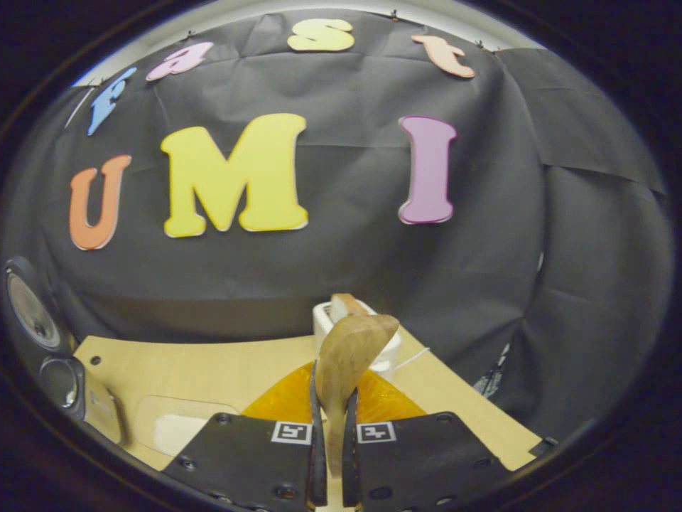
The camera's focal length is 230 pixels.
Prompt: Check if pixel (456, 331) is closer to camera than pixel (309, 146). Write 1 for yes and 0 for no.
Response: 0

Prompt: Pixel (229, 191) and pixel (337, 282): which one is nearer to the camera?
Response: pixel (229, 191)

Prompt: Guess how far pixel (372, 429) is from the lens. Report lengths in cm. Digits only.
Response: 5.7

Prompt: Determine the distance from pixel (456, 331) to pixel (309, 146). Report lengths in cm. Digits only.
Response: 72.3

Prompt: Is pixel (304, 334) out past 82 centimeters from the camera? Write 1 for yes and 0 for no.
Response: 0

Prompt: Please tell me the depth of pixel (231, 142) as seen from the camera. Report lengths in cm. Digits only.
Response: 42.2

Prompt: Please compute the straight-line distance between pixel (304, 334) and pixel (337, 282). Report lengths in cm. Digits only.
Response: 21.0

